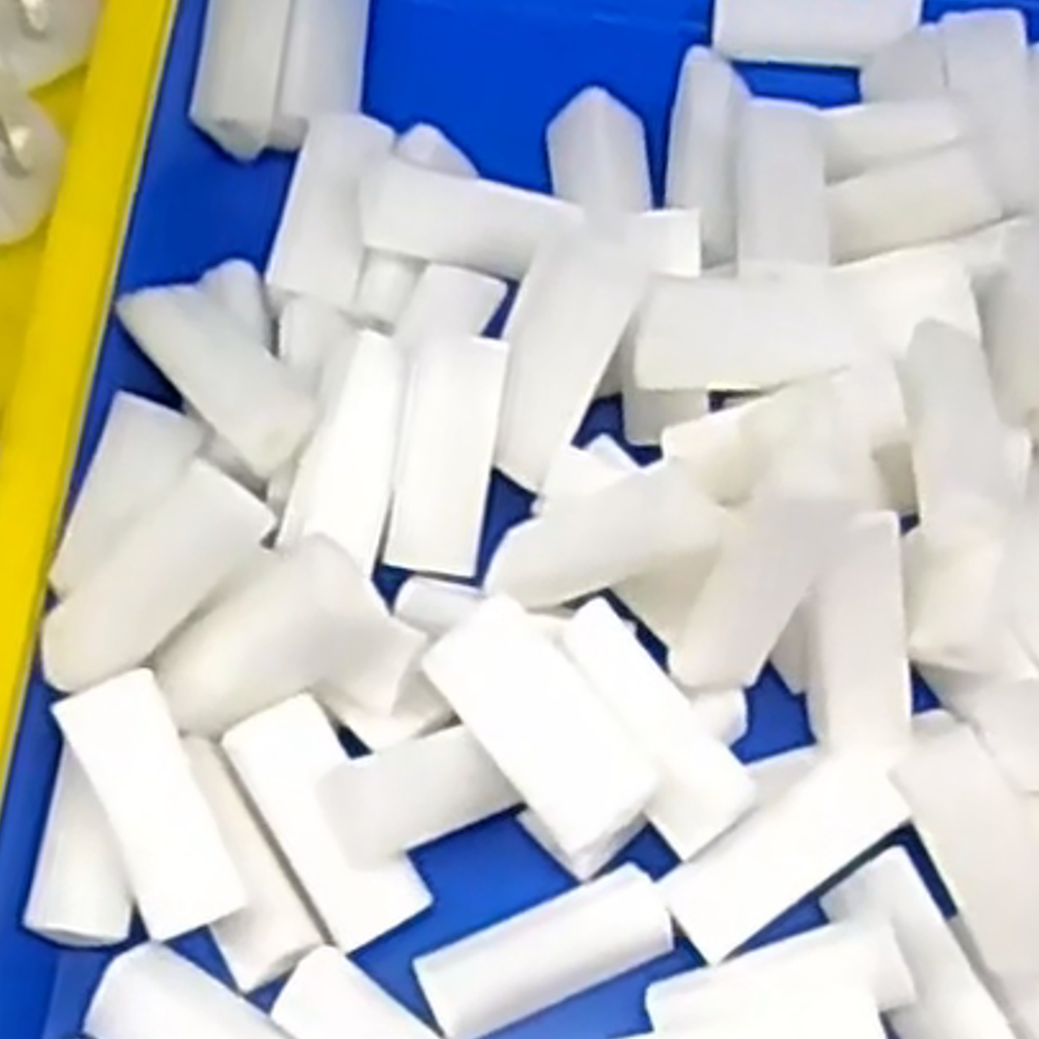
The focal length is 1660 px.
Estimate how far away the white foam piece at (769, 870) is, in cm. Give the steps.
Endpoints: (677, 928), (894, 762)
Actual span ≈ 5.0 cm
Span in the image = √((894 − 677)² + (928 − 762)²) = 273 px
Depth = focal length × actual span / span in the image = 1660 × 5.0 / 273 = 30.4 cm
